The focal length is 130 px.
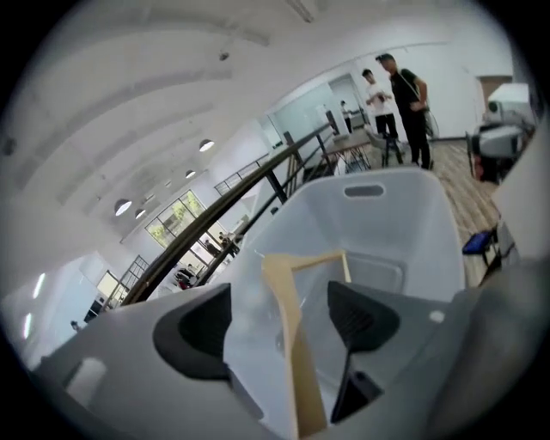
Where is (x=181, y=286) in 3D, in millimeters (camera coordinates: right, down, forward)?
(-4559, 3174, 4818)

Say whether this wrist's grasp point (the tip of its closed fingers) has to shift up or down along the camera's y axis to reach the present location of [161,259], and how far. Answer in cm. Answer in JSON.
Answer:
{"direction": "down", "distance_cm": 12.8}

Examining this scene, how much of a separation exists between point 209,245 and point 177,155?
482.1 centimetres

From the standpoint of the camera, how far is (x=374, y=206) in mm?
223

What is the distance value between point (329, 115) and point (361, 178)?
3525 millimetres

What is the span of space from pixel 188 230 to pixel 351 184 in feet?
2.195

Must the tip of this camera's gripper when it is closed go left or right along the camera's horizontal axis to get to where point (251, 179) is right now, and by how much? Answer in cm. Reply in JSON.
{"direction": "left", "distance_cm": 18.1}

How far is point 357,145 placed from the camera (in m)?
1.177

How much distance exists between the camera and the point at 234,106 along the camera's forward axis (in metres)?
3.429

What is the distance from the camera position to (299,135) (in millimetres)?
4771

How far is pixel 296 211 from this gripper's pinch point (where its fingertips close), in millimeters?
202

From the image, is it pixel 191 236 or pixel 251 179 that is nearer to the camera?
pixel 191 236

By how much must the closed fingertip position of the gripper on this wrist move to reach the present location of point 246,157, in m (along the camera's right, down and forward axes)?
(-1.349, -2.570, 4.801)

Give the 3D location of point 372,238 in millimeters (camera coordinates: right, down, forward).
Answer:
(224, 47, 269)

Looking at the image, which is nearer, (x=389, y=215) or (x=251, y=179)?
(x=389, y=215)

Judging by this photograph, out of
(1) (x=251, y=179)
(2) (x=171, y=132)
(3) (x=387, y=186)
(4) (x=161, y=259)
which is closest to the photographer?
(3) (x=387, y=186)

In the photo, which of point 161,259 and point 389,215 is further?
point 161,259

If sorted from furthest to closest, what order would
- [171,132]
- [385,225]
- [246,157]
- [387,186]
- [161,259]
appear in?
[246,157] > [171,132] > [161,259] > [385,225] > [387,186]

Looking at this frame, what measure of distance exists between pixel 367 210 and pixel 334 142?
2.043 metres

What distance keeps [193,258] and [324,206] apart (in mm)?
8026

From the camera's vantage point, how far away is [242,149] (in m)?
4.697

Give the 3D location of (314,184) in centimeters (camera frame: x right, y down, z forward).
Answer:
(8.2, -8.0, 28.5)

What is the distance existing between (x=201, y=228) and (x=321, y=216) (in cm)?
54.9

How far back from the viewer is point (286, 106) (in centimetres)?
416.0

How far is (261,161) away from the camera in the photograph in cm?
469.5

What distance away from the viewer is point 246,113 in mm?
3560

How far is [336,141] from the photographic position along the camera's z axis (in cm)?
173.4
